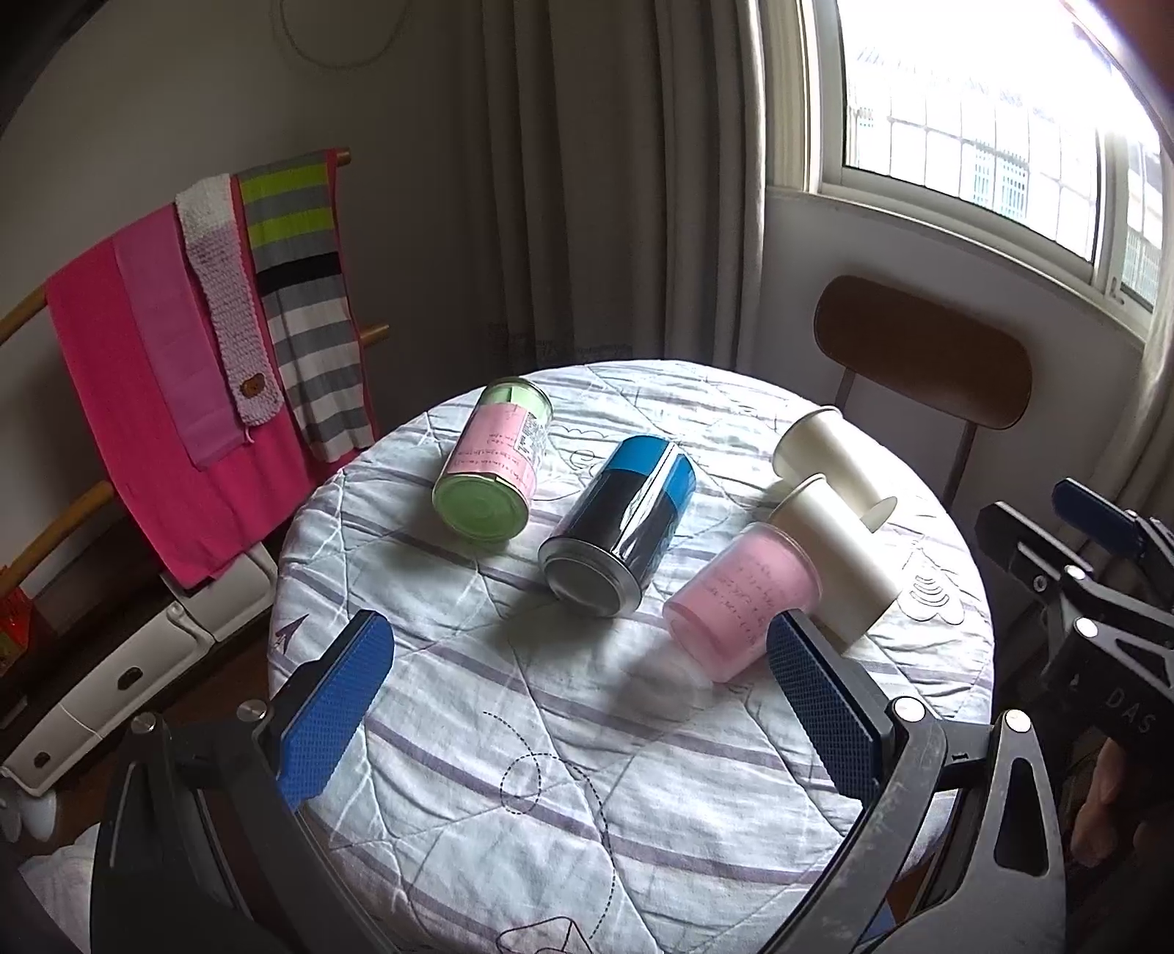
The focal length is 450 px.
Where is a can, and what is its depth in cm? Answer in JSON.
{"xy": [601, 555], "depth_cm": 22.8}
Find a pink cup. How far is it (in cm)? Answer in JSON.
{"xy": [719, 617], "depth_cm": 19.7}
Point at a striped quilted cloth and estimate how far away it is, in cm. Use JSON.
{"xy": [287, 200], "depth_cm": 66.1}
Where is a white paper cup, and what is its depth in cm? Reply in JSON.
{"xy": [821, 442], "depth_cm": 28.5}
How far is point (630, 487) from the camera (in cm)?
26.2
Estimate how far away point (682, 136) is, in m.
0.646
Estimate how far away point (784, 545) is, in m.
0.214
